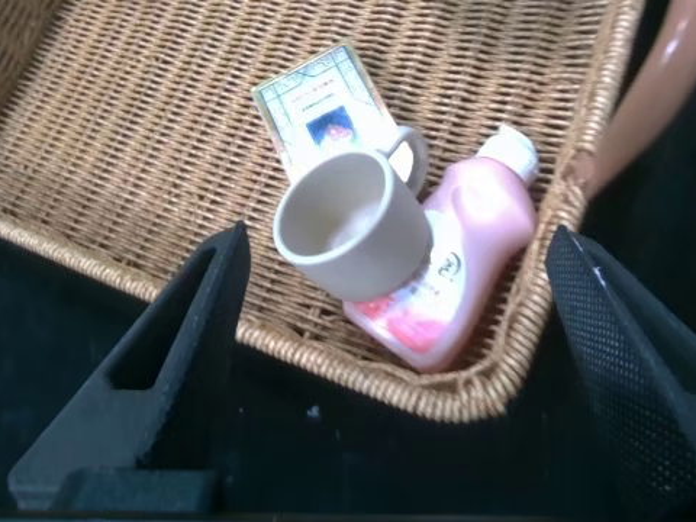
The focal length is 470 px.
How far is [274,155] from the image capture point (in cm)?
26.0

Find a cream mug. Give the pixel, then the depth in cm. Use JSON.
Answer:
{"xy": [344, 224], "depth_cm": 20.5}

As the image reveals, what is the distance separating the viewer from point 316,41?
0.893 ft

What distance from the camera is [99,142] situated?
300 mm

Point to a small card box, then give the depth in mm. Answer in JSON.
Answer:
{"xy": [322, 100], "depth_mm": 234}

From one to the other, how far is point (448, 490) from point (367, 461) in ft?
0.123

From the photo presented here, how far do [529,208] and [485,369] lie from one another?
0.070 m

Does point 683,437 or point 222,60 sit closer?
point 683,437

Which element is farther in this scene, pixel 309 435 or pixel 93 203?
pixel 93 203

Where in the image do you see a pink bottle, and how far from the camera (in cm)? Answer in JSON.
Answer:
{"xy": [460, 276], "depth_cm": 18.4}

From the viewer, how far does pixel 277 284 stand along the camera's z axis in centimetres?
23.9

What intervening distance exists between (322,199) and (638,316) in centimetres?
13.2

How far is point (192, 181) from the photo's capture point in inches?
10.72

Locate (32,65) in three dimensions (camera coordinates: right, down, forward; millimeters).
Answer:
(-224, -138, 339)

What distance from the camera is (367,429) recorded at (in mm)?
216

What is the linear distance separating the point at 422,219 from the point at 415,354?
5.3 centimetres

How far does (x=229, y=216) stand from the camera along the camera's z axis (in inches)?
10.18

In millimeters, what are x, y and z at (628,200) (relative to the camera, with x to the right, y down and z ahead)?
(129, -28, 212)

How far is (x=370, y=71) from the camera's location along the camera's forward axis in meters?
0.255

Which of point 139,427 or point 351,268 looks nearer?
point 139,427
